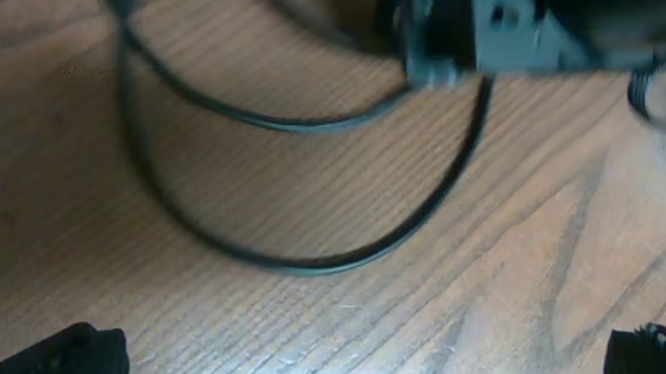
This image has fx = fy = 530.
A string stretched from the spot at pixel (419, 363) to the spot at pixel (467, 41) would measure 0.137 m.
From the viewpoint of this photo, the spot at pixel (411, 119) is 0.240 m away.
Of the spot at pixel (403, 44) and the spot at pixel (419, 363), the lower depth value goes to the spot at pixel (403, 44).
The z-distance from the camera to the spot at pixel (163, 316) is 0.197 m.
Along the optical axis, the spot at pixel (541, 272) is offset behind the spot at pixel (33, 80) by 0.048 m.
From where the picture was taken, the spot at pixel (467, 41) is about 0.150 m away.
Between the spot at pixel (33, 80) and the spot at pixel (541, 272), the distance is 0.228 m.
